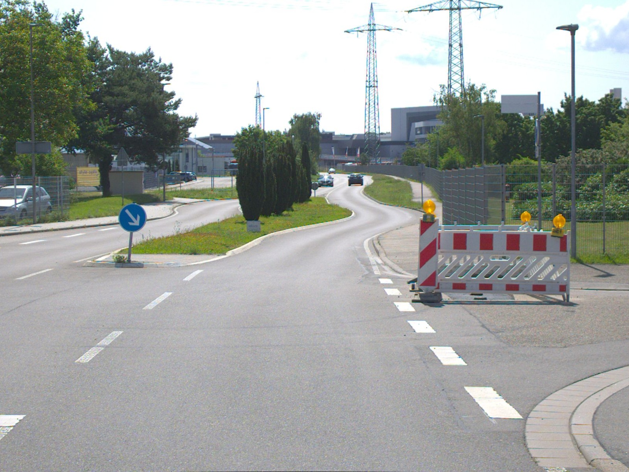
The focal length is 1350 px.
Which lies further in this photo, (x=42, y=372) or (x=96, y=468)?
(x=42, y=372)

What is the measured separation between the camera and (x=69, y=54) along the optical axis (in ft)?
220

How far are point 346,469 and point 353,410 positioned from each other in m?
2.32

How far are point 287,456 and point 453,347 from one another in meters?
6.12

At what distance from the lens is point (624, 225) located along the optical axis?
121 ft

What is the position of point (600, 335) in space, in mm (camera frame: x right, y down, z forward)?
(3264, 1133, 15474)

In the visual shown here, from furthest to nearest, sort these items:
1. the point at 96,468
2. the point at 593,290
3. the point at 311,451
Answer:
the point at 593,290 → the point at 311,451 → the point at 96,468

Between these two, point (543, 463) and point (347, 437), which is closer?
point (543, 463)

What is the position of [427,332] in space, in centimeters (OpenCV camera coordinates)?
(131, 111, 1558)

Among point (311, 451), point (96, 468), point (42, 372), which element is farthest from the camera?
point (42, 372)

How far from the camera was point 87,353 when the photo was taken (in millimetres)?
13143

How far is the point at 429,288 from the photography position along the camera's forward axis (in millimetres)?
22442

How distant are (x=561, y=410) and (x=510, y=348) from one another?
392cm

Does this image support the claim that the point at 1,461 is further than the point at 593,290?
No

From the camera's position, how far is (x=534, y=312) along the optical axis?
1847 cm

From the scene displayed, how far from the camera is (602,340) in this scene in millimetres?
14990

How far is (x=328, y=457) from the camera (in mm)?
8155

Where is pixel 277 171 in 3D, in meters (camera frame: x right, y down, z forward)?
(-1.69, -2.94, 61.87)

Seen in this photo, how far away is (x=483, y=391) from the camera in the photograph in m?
11.0

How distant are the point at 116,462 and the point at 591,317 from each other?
10.8 meters

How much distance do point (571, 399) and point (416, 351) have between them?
3.23 m

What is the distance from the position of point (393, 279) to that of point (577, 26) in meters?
7.84

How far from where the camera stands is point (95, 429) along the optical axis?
29.6 ft
